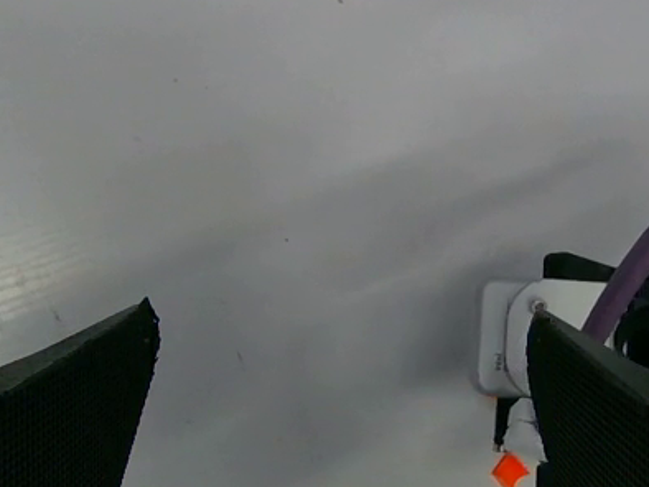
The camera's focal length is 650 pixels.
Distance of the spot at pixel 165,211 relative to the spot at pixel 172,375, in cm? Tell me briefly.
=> Just about 7.9 cm.
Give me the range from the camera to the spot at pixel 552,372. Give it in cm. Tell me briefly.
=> Looks like 12.4 cm.
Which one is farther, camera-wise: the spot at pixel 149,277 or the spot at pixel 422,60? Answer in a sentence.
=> The spot at pixel 422,60, it's more distant.
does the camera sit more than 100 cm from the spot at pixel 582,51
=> no
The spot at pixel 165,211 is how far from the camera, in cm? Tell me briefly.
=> Close to 31.8 cm.
